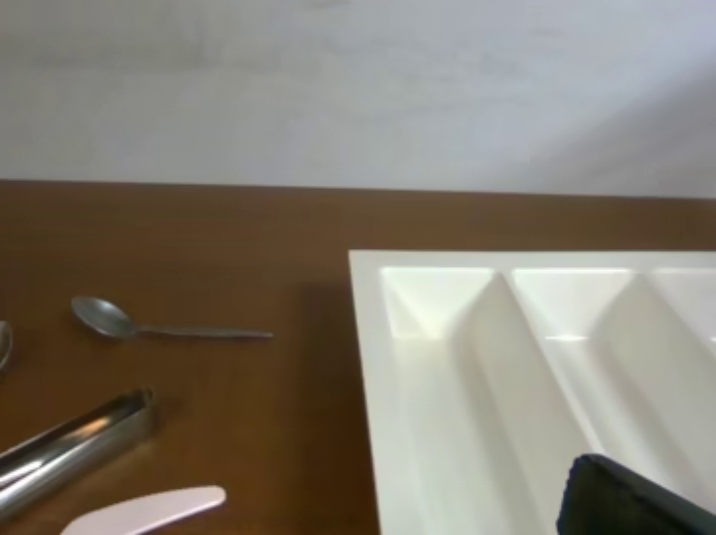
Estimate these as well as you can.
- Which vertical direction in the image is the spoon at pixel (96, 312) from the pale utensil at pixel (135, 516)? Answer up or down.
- Up
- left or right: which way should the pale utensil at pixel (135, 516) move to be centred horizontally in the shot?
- Right
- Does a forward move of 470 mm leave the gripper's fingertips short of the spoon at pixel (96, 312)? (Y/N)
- N
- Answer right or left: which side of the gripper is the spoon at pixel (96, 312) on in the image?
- Left
